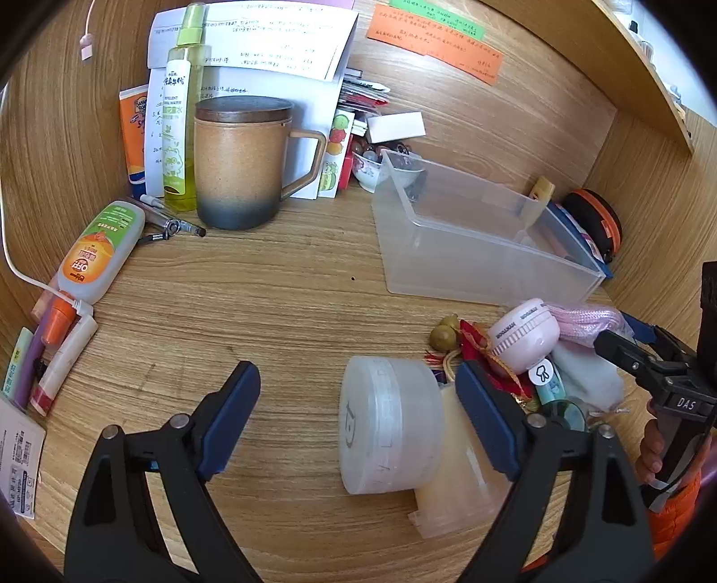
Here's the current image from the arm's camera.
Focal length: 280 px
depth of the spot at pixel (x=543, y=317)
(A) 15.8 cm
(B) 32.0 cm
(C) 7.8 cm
A
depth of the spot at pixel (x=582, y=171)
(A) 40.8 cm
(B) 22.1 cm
A
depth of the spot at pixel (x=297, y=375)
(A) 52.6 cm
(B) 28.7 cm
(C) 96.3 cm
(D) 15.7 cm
D
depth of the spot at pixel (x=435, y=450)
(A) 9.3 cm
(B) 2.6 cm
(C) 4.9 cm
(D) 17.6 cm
A
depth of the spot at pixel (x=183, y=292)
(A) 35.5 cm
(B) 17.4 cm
B
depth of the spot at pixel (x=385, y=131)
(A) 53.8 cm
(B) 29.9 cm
B
